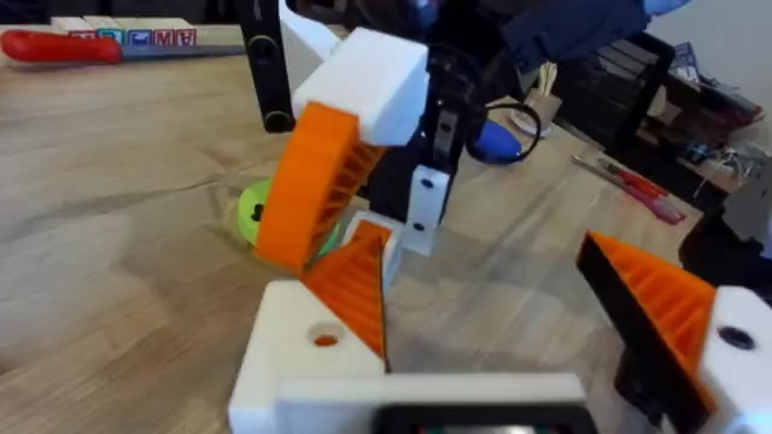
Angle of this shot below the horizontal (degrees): 35 degrees
